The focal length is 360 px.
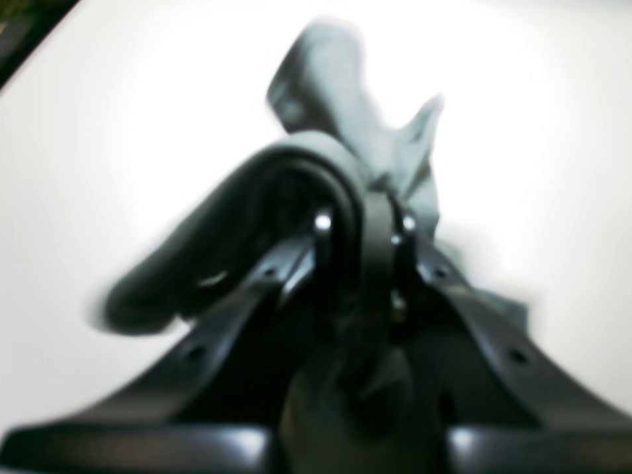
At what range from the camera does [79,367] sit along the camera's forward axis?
25.7 centimetres

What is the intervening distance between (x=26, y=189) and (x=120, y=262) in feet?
0.421

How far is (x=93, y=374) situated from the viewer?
0.253 meters

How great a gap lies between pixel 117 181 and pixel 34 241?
8.0cm

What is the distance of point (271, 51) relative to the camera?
0.475 metres

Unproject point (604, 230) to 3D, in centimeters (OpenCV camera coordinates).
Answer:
(26.0, -0.6, 29.4)

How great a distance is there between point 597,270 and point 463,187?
5.24 inches

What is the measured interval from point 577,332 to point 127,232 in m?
0.367

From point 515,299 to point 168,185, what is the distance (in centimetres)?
31.7

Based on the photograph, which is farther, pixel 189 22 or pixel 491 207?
pixel 189 22

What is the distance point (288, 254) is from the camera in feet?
0.302

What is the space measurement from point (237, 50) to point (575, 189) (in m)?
0.431

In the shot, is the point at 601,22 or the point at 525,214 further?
the point at 601,22

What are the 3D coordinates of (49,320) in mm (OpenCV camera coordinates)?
(-189, 60, 276)

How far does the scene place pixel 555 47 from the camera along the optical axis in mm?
460

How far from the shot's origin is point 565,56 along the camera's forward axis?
1.473 feet

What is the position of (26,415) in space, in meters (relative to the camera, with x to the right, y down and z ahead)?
(-0.181, 0.112, 0.241)

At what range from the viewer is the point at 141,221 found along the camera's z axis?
32.4 centimetres

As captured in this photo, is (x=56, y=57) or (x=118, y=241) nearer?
(x=118, y=241)

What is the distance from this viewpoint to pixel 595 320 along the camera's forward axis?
0.821 ft

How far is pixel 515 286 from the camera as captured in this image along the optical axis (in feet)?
0.887
